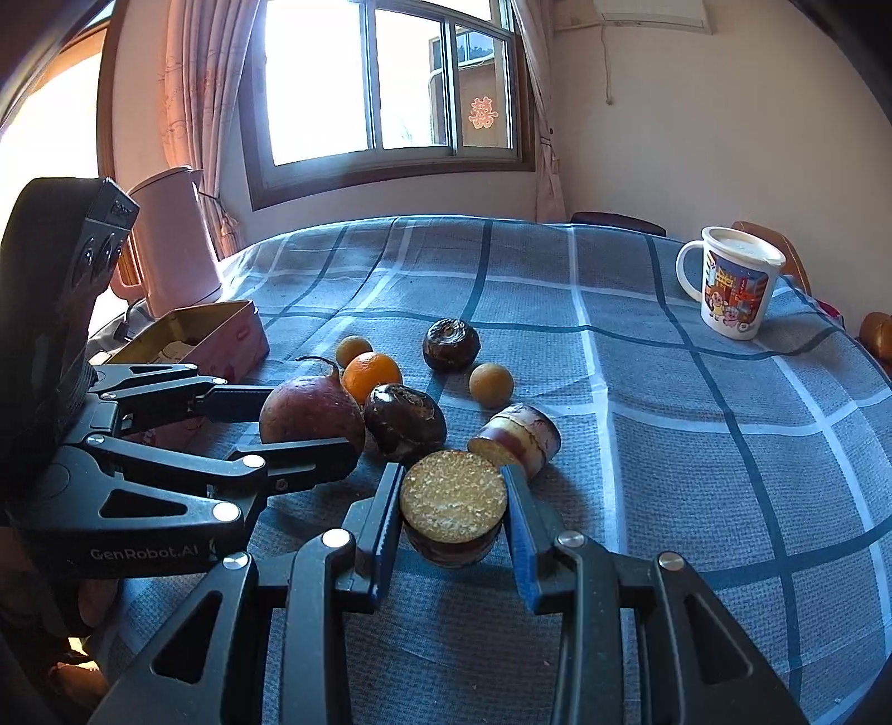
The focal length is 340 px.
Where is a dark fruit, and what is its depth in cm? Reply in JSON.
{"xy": [450, 346], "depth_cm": 22.6}
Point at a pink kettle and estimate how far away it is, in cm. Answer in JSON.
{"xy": [174, 255], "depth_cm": 35.1}
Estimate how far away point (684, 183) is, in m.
1.537
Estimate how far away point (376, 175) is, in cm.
126.9
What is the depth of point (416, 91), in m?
1.267
